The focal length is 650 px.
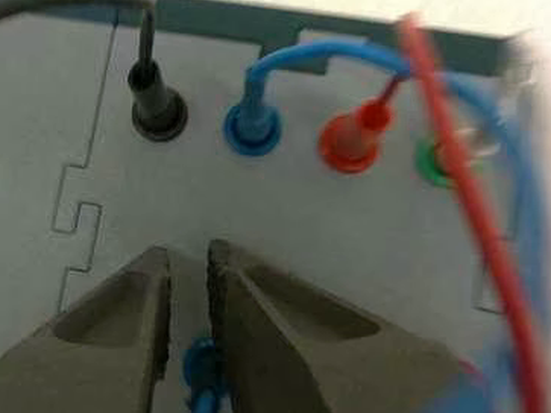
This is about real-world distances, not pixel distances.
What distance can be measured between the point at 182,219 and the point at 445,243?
0.061m

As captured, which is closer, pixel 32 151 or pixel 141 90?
pixel 141 90

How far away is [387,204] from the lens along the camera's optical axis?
0.526 ft

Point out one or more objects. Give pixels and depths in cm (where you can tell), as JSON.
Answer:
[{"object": "red plug", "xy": [357, 137], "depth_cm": 14.3}, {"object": "blue wire", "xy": [316, 50]}, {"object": "gray socket panel", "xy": [11, 116], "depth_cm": 15.5}, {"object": "black plug", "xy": [157, 100], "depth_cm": 13.6}, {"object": "red lead", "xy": [483, 230]}]

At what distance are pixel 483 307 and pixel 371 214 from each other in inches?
1.25

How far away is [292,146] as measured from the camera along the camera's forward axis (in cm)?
15.9

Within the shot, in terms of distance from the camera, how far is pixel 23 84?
0.510 feet

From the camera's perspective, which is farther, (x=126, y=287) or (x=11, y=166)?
(x=11, y=166)

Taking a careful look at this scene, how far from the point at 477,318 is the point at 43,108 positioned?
4.50 inches

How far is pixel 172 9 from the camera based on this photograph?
159 mm

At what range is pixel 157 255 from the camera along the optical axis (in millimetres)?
132

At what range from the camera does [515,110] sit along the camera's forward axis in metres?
0.165

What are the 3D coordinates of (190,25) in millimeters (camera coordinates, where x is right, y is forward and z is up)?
(-22, 159, 46)

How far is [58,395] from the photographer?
73mm

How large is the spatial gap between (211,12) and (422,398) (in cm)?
11.1

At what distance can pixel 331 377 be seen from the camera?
83mm

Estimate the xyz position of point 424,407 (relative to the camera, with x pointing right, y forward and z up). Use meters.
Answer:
(0.016, 0.079, -0.022)

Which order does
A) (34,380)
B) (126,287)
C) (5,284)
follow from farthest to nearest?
1. (5,284)
2. (126,287)
3. (34,380)
